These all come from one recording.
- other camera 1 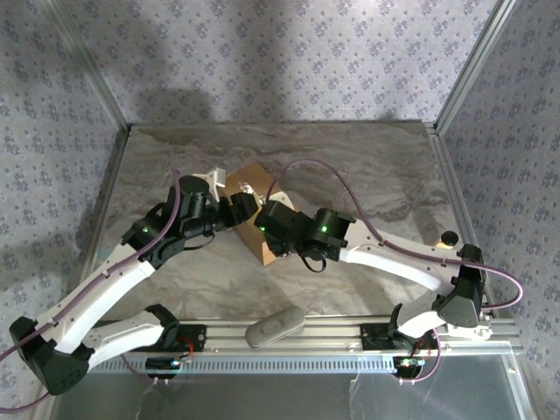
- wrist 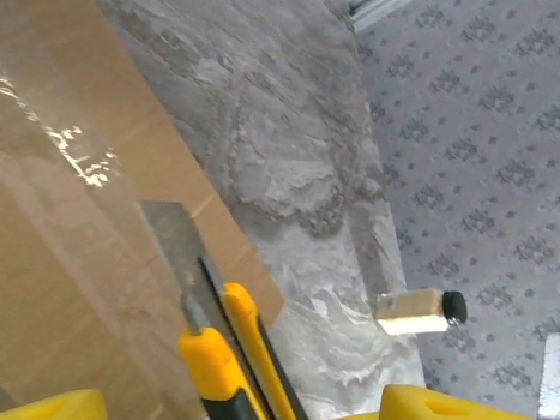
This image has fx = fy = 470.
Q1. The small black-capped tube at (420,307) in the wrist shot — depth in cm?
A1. Estimated at 59 cm.

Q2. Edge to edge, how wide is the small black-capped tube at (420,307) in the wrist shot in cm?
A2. It measures about 5 cm.

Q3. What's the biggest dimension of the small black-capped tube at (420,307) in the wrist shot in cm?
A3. 11 cm end to end.

